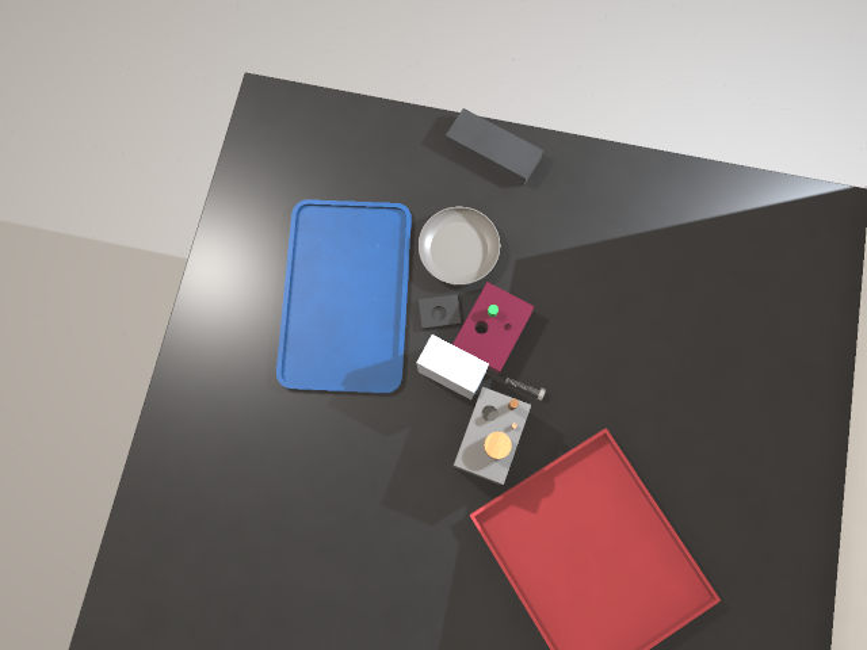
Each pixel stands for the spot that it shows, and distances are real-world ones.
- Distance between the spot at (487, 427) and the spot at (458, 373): 85 millimetres
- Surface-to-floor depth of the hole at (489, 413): 12 millimetres
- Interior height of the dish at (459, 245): 20 millimetres
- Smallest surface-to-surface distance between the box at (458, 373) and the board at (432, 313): 27 millimetres
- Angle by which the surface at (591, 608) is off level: 0°
